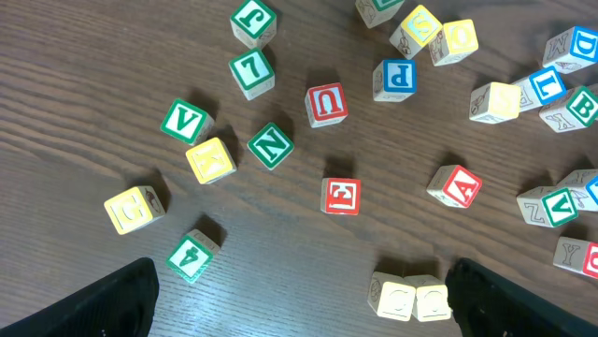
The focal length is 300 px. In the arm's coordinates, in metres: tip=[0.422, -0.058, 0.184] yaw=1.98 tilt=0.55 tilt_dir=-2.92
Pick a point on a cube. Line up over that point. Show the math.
Cube: pixel (190, 258)
Spot straight below the gripper: (277, 221)
Error right in the image ≈ -0.071 m
Error up in the image ≈ -0.028 m
Image right, in the arm's axes = (cos(yaw), sin(yaw)) = (cos(1.98), sin(1.98)) = (-0.398, 0.917)
Image up, in the arm's axes = (-sin(yaw), cos(yaw)) = (-0.917, -0.398)
Move = error right × image right + error up × image up = -0.071 × (-0.398, 0.917) + (-0.028) × (-0.917, -0.398) = (0.054, -0.054) m
Target = tip + move = (0.422, -0.058) + (0.054, -0.054) = (0.476, -0.112) m
Distance to move = √(0.054² + (-0.054)²) = 0.076 m
Lined up before moving (within 0.02 m)? 0.076 ≥ 0.02, so no
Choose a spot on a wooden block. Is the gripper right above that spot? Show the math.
Wooden block: pixel (252, 70)
Spot straight below the gripper: (277, 221)
Error right in the image ≈ -0.024 m
Error up in the image ≈ 0.129 m
Image right, in the arm's axes = (cos(yaw), sin(yaw)) = (cos(1.98), sin(1.98)) = (-0.398, 0.917)
Image up, in the arm's axes = (-sin(yaw), cos(yaw)) = (-0.917, -0.398)
Move = error right × image right + error up × image up = -0.024 × (-0.398, 0.917) + 0.129 × (-0.917, -0.398) = (-0.109, -0.073) m
Target = tip + move = (0.422, -0.058) + (-0.109, -0.073) = (0.313, -0.131) m
Distance to move = √((-0.109)² + (-0.073)²) = 0.131 m
Lined up (within 0.02 m)? 0.131 ≥ 0.02, so no
